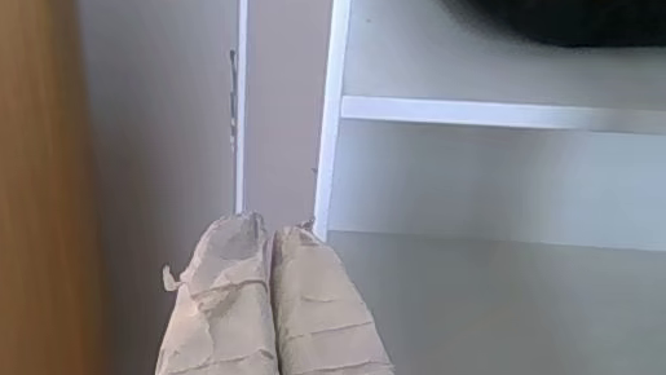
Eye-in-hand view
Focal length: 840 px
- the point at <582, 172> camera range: 46.7in
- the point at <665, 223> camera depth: 48.5in
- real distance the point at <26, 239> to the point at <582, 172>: 36.6in
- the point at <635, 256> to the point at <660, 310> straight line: 4.4in
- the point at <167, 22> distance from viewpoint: 18.2in
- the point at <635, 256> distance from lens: 48.9in
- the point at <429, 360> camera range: 40.6in
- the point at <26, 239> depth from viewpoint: 15.1in
